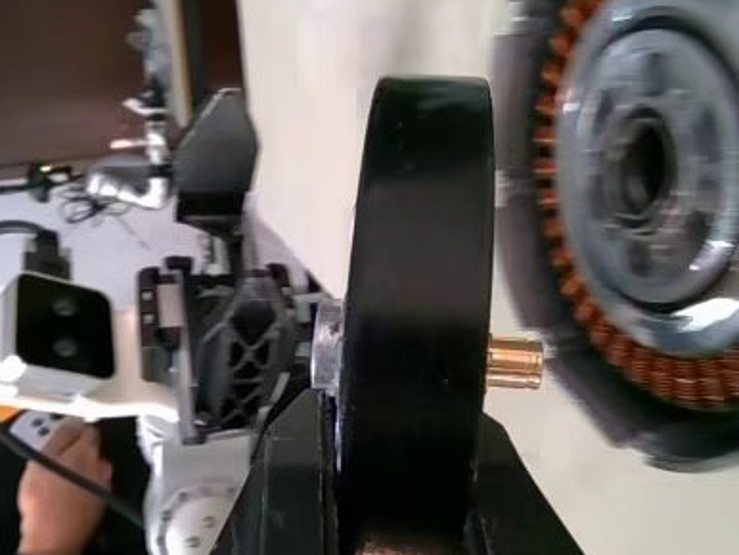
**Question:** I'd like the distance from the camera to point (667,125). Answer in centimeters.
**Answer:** 14.1 centimeters or so.

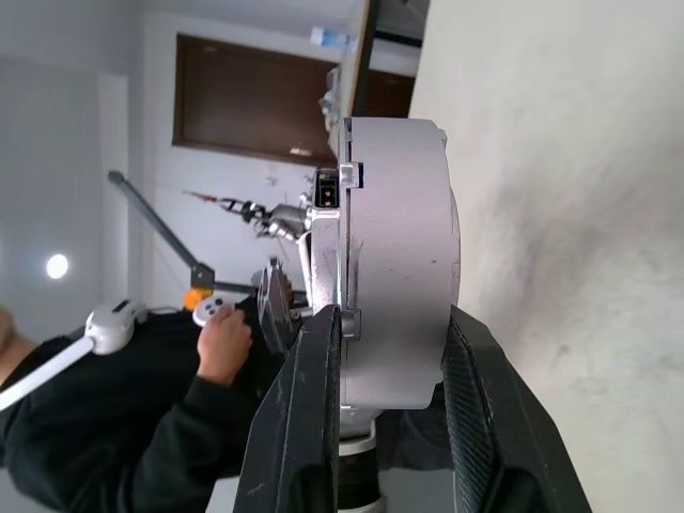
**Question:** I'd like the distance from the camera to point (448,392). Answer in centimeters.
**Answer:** 8.9 centimeters or so.

